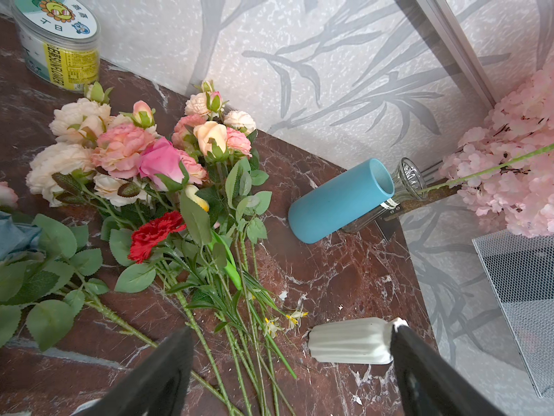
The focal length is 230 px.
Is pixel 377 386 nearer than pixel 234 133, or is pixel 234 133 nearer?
pixel 234 133

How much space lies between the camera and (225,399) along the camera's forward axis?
32.4 centimetres

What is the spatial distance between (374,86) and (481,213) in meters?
0.40

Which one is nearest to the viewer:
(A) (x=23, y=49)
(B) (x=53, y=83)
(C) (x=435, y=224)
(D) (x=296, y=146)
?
(A) (x=23, y=49)

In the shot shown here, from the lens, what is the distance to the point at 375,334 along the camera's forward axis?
331 millimetres

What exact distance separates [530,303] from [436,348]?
0.922 feet

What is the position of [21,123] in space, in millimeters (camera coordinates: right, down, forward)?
(-330, -103, 324)

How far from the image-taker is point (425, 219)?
0.85m

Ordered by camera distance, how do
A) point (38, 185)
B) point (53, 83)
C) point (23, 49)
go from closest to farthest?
point (38, 185) < point (23, 49) < point (53, 83)

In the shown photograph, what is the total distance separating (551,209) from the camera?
0.38 metres

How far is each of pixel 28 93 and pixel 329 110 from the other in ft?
1.77

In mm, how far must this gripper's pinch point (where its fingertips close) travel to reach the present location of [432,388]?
49

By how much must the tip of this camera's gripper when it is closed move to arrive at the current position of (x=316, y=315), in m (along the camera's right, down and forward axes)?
(0.075, 0.155, 0.376)

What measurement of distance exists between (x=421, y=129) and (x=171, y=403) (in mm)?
802

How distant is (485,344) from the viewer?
0.64m

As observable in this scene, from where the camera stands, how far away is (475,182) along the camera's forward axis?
0.52 m

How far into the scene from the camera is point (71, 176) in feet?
0.96

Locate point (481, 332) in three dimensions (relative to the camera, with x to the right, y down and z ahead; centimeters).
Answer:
(61.2, 34.9, 65.3)

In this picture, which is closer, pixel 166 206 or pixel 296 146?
pixel 166 206

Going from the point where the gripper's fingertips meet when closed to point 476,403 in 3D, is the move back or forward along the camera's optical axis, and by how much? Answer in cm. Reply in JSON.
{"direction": "back", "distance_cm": 4.1}

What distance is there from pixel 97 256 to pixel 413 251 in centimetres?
93.3

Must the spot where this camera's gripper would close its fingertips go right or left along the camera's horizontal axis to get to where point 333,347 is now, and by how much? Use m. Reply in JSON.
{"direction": "right", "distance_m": 0.090}

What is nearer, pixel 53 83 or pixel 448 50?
pixel 53 83

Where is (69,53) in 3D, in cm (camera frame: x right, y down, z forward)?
(-27.5, -19.2, 32.7)

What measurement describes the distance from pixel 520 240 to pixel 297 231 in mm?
573

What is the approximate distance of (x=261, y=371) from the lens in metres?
0.37

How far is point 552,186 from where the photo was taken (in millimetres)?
381
